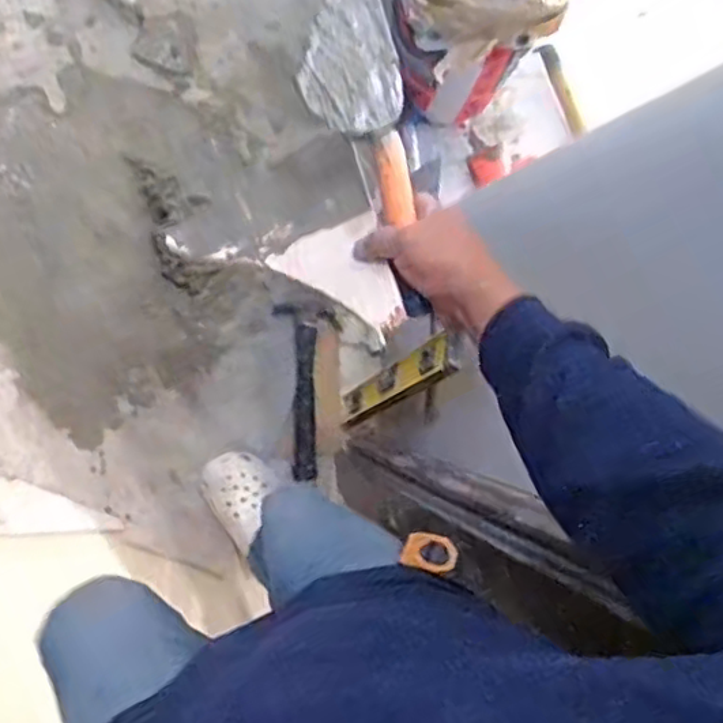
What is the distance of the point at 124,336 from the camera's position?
126.1 centimetres

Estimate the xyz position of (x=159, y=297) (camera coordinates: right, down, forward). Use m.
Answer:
(-0.341, -0.107, 1.271)

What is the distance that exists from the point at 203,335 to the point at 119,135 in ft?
1.17

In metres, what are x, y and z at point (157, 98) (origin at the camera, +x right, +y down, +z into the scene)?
(-0.343, -0.437, 1.270)

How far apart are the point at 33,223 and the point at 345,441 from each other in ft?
2.09

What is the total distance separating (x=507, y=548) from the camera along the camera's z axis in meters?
0.71

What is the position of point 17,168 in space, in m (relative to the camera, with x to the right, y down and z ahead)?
(-0.559, -0.312, 1.213)

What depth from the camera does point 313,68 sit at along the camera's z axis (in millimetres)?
676

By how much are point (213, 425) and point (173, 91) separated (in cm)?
56.5

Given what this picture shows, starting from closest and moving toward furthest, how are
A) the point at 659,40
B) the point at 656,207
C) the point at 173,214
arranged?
the point at 656,207
the point at 173,214
the point at 659,40

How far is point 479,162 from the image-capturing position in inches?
56.07

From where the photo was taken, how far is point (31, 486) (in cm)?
123.6

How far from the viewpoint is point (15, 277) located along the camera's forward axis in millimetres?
1221

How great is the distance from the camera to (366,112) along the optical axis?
702mm

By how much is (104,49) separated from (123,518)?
77.9 centimetres

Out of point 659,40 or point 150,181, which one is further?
point 659,40

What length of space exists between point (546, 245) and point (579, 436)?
0.59 m

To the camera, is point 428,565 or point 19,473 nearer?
point 428,565

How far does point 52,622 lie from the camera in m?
0.76

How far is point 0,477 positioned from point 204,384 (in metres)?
0.37

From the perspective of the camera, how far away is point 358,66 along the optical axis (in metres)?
0.70

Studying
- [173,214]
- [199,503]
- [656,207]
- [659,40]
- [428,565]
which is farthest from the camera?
[659,40]
